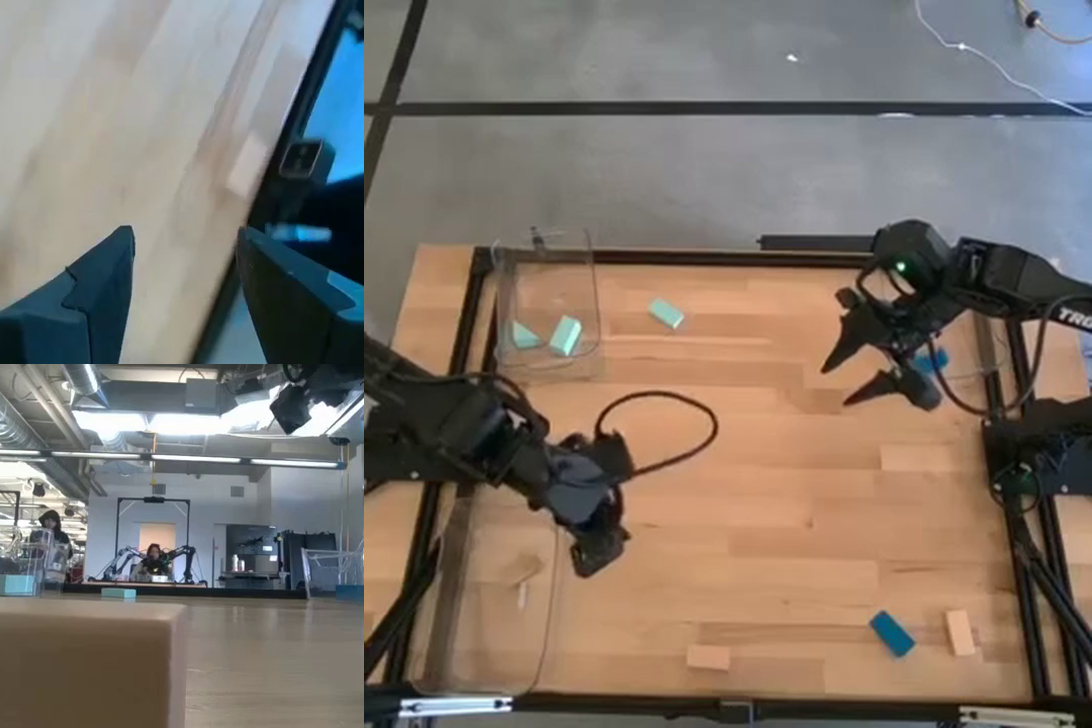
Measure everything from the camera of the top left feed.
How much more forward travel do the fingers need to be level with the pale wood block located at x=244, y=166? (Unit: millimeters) About 283 mm along the axis.
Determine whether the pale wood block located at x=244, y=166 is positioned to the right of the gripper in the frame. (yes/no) Yes
